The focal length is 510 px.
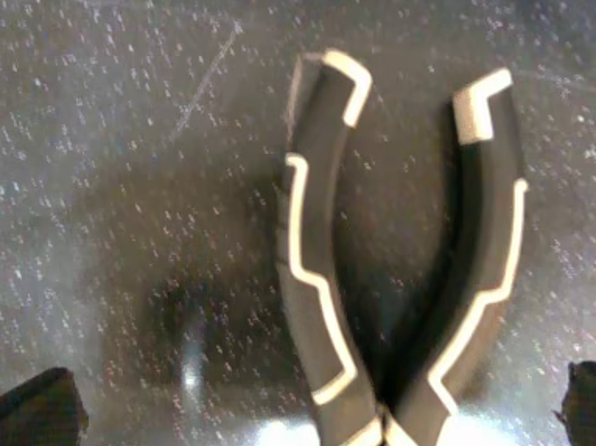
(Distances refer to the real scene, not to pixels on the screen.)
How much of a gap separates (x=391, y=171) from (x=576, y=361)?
0.070 m

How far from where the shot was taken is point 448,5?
0.125 m

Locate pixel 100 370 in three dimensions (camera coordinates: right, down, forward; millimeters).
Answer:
(-49, 37, 127)

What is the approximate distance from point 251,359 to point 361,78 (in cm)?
7.4

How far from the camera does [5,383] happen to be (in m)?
0.126

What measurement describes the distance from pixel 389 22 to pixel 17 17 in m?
0.091

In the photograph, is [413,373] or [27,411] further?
[413,373]

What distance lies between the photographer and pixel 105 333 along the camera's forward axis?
126 millimetres

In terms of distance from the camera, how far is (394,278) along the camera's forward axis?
12.8 cm

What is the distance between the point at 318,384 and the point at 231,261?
36 mm

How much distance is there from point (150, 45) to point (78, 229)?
4.8 cm

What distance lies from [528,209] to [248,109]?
76 mm

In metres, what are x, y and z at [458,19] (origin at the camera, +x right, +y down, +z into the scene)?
(0.041, -0.052, 0.125)

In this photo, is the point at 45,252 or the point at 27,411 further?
the point at 45,252

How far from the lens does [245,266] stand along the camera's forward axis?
127mm

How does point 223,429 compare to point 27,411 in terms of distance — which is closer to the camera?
point 27,411

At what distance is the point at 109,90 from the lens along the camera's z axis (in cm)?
12.3

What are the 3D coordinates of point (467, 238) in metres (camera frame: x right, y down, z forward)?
(0.041, 0.004, 0.119)

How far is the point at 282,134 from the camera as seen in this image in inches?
4.93

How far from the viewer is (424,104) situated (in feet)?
0.414

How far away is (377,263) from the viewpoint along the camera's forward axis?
0.128 m
